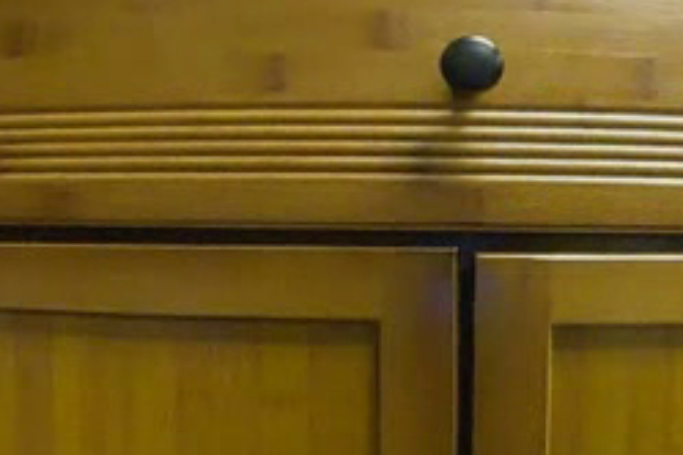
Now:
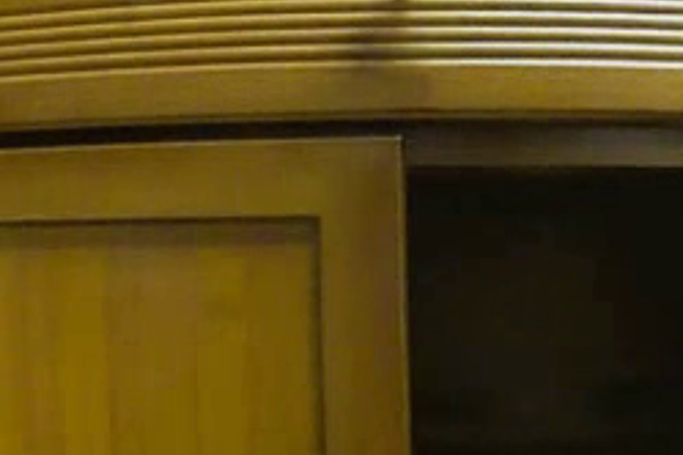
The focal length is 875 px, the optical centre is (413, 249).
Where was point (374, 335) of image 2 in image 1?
[427, 428]
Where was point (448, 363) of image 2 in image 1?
hidden
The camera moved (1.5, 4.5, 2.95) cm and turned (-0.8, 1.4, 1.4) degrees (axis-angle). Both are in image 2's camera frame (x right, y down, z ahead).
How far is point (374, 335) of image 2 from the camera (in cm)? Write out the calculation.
Same point in image 1: (427, 428)
Lens distortion: too large to triangulate
Depth ~ 35.4 cm
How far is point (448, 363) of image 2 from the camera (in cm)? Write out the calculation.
Same point in image 1: hidden, so can't triangulate
Depth ~ 71.5 cm
